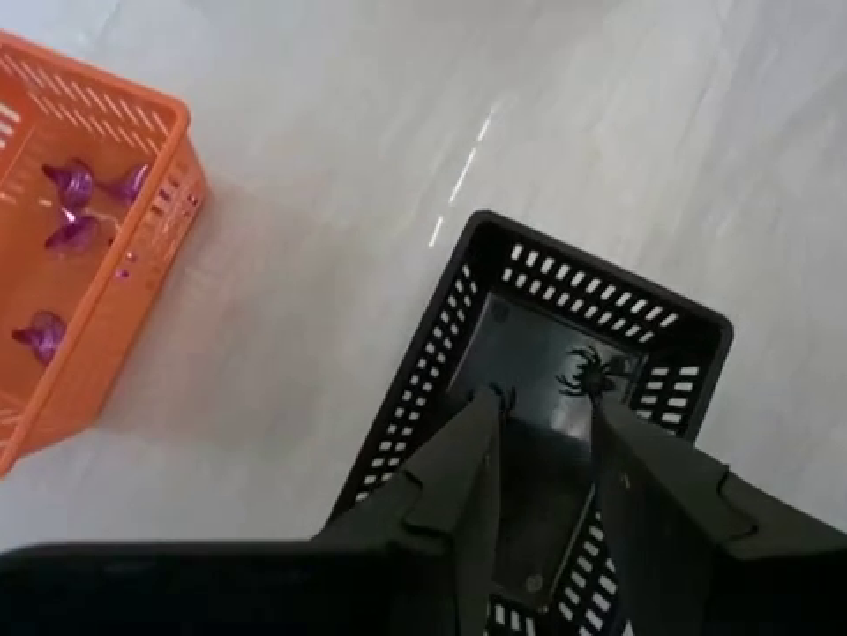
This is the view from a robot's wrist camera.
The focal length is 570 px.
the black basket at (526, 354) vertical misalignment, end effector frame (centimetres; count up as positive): -4.9
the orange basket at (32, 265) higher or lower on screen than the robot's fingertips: higher
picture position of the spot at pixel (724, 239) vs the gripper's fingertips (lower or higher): higher
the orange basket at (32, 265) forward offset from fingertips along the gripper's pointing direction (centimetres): 15.3
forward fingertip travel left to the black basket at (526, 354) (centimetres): 14.9
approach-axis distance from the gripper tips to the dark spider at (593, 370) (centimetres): 14.7
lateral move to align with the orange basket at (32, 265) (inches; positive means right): -8.7
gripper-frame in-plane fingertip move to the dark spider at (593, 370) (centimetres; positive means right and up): +3.5, -5.6
